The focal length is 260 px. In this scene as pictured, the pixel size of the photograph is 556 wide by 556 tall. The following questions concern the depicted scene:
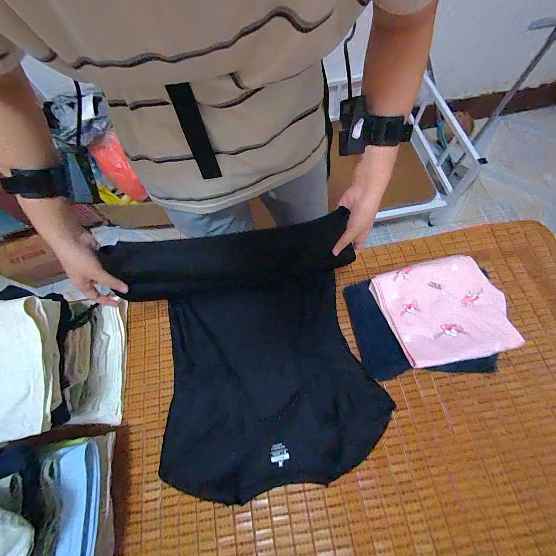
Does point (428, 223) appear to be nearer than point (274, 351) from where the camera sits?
No

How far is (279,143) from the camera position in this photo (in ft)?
1.40

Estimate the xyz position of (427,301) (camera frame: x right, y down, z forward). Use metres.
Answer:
(0.272, 0.043, 0.466)

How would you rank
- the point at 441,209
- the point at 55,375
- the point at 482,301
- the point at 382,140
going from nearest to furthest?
the point at 382,140, the point at 55,375, the point at 482,301, the point at 441,209

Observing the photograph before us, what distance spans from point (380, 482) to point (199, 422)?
1.135 feet

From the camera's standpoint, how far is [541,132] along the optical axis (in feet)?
4.53

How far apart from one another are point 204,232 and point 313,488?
0.53m

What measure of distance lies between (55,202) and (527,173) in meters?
1.93

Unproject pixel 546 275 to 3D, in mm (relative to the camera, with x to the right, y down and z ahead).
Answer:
(604, -6, 576)

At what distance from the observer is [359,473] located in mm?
462

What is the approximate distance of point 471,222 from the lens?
120.6 cm

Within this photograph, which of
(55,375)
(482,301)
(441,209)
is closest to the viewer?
(55,375)

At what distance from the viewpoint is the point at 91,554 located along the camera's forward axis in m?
0.36

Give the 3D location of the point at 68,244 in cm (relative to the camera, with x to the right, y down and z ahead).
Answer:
(-31.9, -5.1, 38.9)

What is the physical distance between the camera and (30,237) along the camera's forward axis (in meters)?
1.11

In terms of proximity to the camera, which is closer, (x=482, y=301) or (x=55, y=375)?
(x=55, y=375)

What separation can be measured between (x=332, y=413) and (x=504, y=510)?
1.044ft

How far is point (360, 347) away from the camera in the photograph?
20.81 inches

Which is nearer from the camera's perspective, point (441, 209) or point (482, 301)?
point (482, 301)

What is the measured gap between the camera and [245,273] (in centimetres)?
56.9

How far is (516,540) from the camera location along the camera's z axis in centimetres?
42.1

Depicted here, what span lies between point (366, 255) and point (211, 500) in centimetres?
57.2

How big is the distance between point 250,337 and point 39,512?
15.23 inches
